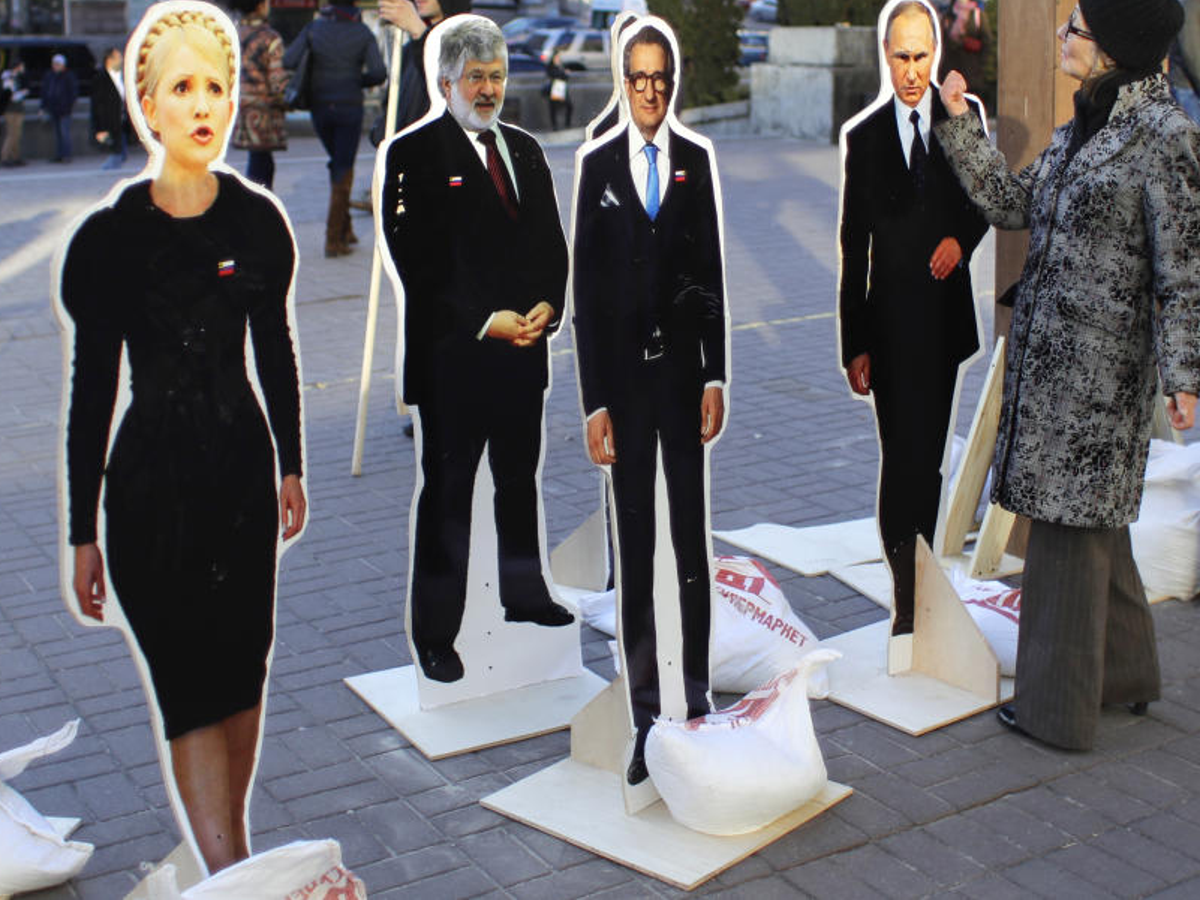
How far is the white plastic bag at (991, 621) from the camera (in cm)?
519.1
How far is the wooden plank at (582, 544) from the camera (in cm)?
564.8
